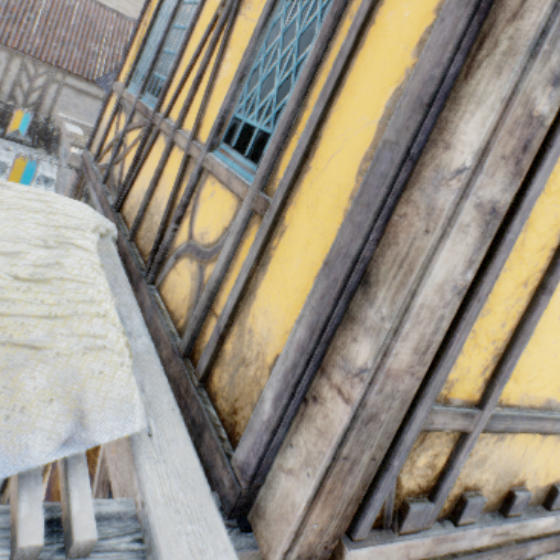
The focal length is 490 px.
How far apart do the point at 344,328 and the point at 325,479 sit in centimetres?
50

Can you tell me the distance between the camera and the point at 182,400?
2507 millimetres

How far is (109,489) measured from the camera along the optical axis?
7.13 feet

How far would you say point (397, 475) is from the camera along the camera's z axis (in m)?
1.91

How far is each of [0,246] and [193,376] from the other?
4.39 feet

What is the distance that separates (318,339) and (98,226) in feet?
8.48

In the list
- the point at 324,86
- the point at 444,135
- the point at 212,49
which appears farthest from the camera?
the point at 212,49

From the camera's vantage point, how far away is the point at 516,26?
1.37m

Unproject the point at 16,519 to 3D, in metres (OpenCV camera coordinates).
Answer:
(-0.75, 0.67, 1.61)

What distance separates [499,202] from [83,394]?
1.70 m

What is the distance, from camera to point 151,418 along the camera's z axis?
2.21 m

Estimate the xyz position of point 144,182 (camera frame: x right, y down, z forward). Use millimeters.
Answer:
(-1096, -818, 4000)

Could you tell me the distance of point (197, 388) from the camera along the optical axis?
2.43 meters

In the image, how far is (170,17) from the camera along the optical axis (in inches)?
178

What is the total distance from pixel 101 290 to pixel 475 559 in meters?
2.28

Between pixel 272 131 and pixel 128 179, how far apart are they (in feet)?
7.46

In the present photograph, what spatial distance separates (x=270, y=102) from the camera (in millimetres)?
2521

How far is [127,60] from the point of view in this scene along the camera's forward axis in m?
5.78

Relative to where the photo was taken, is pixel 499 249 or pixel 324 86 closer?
pixel 499 249

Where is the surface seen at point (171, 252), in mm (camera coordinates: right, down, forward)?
(-675, -197, 3169)

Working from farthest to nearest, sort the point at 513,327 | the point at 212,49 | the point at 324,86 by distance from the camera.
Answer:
the point at 212,49, the point at 324,86, the point at 513,327

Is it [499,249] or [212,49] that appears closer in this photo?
[499,249]

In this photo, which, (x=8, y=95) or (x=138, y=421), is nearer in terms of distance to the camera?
(x=138, y=421)
